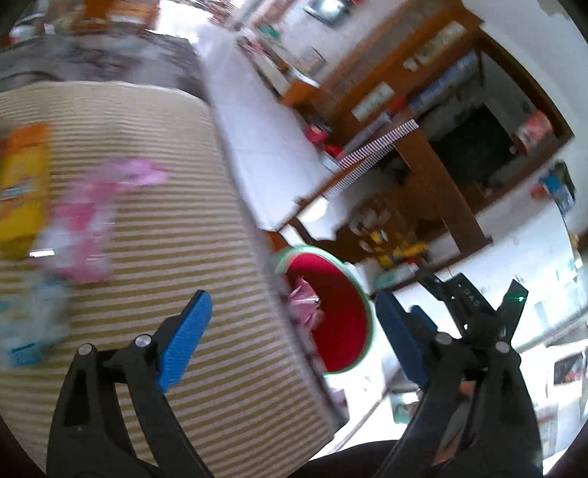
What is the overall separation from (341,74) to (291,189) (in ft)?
5.072

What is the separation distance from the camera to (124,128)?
208 mm

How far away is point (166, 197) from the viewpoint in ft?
0.704

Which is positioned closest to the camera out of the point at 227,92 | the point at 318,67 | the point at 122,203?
the point at 122,203

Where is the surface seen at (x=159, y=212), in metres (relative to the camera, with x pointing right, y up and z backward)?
(-0.135, 0.025, -0.204)

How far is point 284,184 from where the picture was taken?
1.632 meters

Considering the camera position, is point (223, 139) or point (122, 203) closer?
point (122, 203)

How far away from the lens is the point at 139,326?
14.8 cm

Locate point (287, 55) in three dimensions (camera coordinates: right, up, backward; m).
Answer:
(-0.091, 2.399, -2.341)

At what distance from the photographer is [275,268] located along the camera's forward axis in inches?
10.51

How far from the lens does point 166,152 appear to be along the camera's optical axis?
23.7 centimetres

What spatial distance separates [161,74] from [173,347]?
45.1 centimetres

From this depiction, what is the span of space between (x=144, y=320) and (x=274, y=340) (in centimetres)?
12.3

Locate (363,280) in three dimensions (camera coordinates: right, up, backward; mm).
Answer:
(503, -301, -1615)

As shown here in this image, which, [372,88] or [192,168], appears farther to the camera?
[372,88]

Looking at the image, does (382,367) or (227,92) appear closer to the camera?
(382,367)

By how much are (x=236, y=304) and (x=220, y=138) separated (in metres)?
0.240

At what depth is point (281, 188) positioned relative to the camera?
1.585 metres

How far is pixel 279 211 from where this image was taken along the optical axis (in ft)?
4.816

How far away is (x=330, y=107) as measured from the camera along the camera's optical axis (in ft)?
7.202

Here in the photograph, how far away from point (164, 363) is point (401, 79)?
242.4cm

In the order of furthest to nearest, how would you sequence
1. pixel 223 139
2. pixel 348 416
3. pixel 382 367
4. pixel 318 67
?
1. pixel 318 67
2. pixel 382 367
3. pixel 223 139
4. pixel 348 416

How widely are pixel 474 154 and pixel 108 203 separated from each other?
4.078 meters
